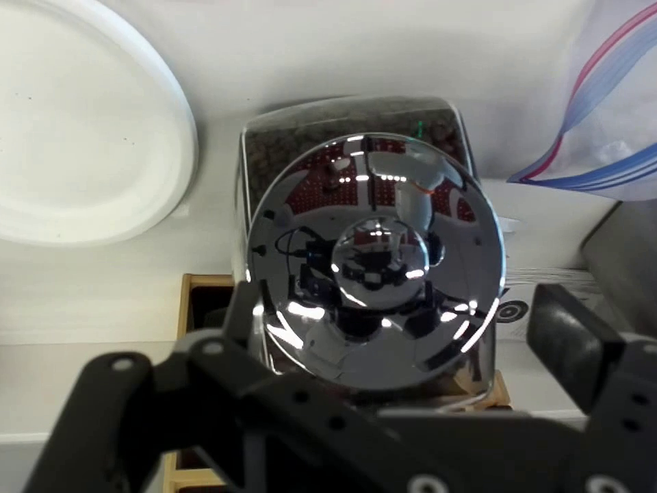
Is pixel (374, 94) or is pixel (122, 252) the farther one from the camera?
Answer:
pixel (122, 252)
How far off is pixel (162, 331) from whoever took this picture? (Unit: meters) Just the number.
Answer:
0.552
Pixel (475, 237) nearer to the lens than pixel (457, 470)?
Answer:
No.
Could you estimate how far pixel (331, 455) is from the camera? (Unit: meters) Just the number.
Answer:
0.077
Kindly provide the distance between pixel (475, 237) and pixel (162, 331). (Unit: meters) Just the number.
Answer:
0.411
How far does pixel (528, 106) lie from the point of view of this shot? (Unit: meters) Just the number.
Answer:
0.375
